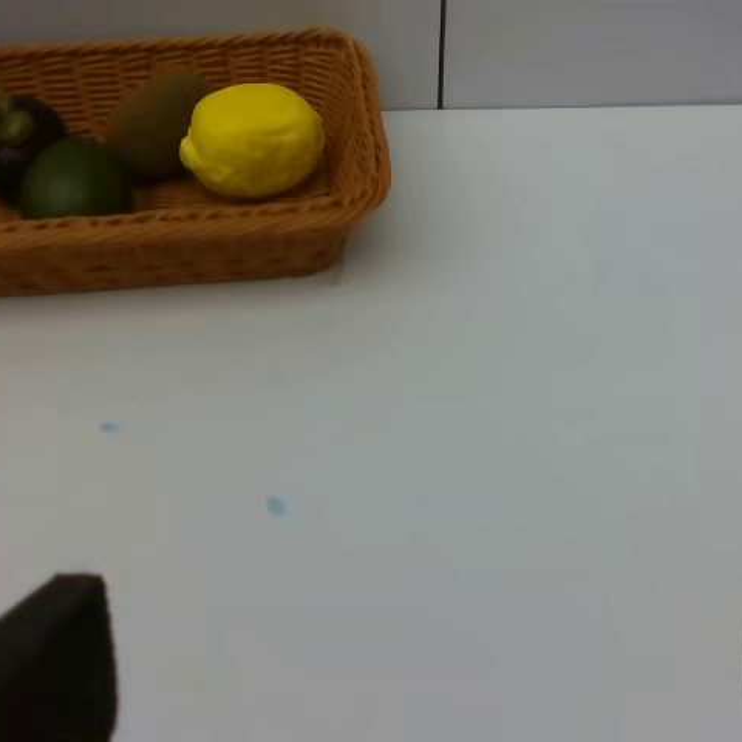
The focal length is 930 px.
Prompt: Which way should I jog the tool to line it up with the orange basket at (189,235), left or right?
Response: left

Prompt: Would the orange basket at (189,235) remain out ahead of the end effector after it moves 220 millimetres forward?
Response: yes

